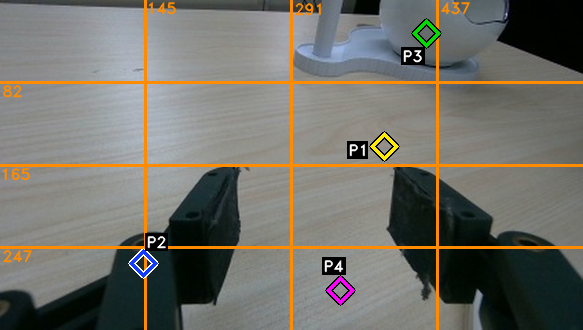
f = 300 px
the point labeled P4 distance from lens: 13.2 centimetres
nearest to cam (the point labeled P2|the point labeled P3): the point labeled P2
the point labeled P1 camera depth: 22.5 centimetres
